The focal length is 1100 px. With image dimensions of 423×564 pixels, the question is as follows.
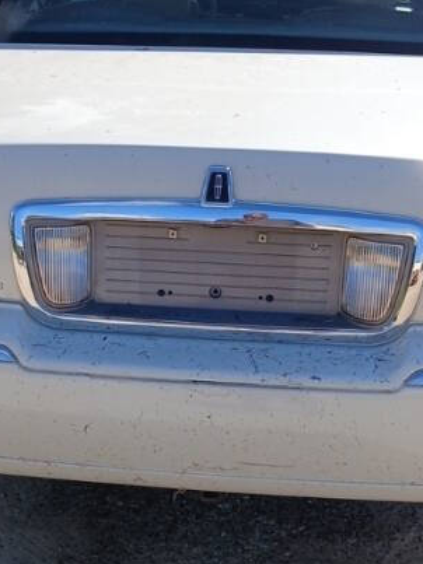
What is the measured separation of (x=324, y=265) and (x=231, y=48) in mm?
884

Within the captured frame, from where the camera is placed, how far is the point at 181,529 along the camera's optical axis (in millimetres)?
2931

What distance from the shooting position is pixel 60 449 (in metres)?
2.29

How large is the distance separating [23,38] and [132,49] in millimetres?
351

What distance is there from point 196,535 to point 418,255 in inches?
44.2

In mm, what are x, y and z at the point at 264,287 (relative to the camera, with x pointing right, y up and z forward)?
(106, -12, 2241)

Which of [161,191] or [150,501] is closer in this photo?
[161,191]

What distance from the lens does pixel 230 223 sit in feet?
7.12

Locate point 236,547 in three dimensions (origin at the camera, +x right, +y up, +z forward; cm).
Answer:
(6, -69, 286)

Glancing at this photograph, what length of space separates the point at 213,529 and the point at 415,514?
571 mm

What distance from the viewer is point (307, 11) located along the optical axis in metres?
3.13

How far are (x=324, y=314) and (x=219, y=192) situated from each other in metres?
0.33

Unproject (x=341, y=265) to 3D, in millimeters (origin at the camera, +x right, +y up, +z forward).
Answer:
(259, 33, 2211)

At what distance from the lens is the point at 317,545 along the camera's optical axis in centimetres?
289

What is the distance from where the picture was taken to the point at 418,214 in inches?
85.1

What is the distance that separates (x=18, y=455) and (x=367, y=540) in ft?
3.51

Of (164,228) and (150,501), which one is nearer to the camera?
(164,228)

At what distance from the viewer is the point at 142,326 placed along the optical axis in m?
2.25

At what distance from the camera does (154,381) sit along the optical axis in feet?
7.19

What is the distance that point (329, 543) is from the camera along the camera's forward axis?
2.90m
